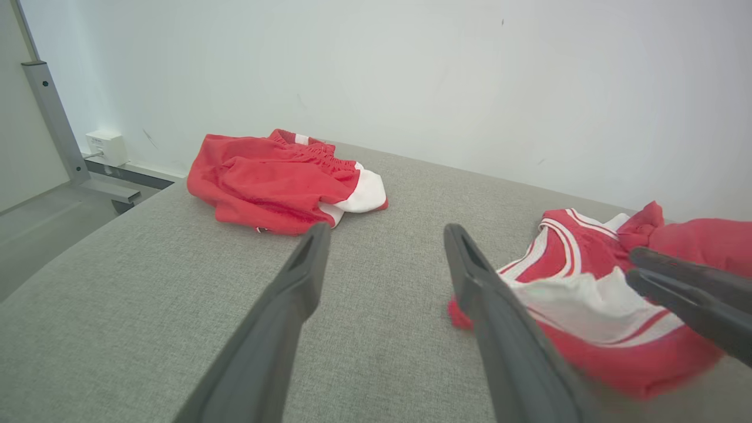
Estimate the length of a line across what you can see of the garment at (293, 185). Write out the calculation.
Real size ≈ 21.7 cm
Edge pixels: (194, 162), (385, 208)
Size in pixels = √((385 - 194)² + (208 - 162)²) = 196 px
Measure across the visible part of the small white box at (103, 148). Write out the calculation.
Real size ≈ 10.3 cm
Edge pixels: (89, 148), (124, 148)
Size in pixels = 124 - 89 = 35 px
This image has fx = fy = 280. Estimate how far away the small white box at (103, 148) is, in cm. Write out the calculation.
Depth = focal length · real size / size in pixels = 280 · 10.3 / 35 = 82.4 cm
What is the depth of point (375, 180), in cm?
33.8
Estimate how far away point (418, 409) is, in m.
0.18
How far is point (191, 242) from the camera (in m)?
0.26
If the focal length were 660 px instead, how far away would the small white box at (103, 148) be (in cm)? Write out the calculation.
Depth = focal length · real size / size in pixels = 660 · 10.3 / 35 = 194.2 cm
